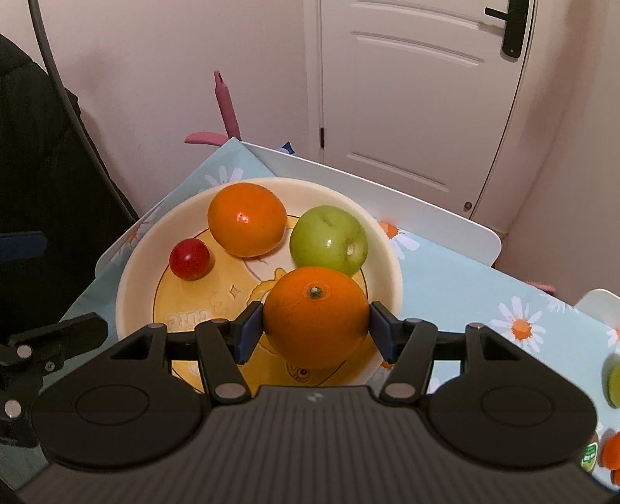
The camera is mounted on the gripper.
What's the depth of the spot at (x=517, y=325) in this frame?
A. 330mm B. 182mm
B
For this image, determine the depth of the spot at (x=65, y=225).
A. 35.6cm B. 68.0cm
A
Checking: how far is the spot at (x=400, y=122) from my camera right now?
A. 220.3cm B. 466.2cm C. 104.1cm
C
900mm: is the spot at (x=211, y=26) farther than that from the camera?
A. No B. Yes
A
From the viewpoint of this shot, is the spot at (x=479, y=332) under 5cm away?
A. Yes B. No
B
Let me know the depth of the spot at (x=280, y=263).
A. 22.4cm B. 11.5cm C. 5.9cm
A
